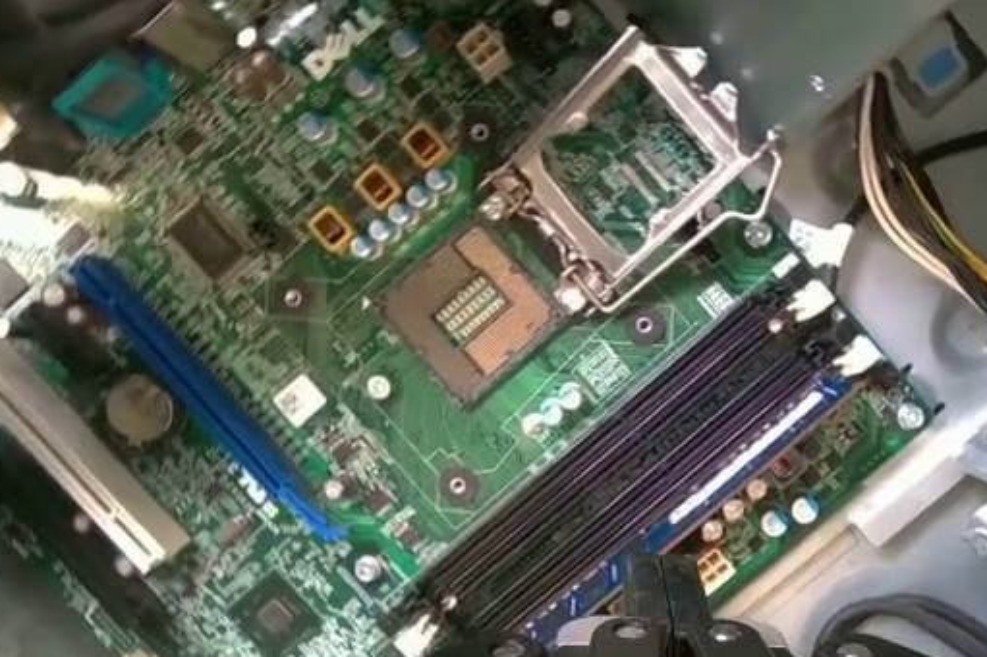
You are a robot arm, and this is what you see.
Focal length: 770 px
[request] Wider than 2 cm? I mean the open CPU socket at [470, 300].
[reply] yes
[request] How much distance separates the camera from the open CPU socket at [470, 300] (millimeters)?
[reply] 227 mm
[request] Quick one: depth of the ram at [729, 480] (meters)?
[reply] 0.204 m
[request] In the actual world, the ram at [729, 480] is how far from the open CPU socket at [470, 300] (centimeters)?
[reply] 9.2 cm
